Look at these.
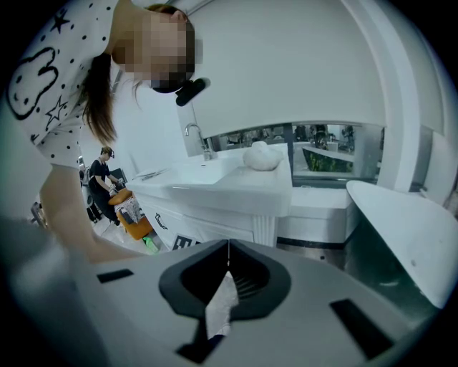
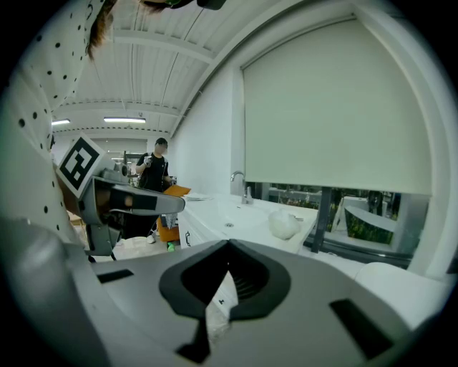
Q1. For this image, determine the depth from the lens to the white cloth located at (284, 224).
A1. 35.7 centimeters.

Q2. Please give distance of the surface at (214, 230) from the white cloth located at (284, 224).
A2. Just about 25.2 centimeters.

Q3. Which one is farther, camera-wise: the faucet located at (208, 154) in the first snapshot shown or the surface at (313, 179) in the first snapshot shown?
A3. I think the surface at (313, 179) in the first snapshot shown.

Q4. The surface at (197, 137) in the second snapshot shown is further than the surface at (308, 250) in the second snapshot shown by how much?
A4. Depth difference is 108.9 centimeters.

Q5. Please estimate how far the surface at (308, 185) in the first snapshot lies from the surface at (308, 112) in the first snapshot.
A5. Best guess: 57.1 centimeters.

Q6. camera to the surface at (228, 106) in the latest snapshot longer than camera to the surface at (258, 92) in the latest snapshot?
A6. yes

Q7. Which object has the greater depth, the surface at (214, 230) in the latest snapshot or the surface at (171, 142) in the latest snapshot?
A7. The surface at (171, 142) in the latest snapshot is deeper.

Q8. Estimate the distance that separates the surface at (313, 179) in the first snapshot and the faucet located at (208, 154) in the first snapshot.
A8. Around 90.6 centimeters, point to point.

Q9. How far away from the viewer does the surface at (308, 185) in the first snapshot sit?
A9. Approximately 79.5 centimeters.

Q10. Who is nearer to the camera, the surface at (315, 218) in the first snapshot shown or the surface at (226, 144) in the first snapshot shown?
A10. I'd say the surface at (315, 218) in the first snapshot shown.

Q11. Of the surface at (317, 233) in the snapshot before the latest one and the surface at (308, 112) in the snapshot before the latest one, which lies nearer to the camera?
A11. The surface at (308, 112) in the snapshot before the latest one is nearer the lens.

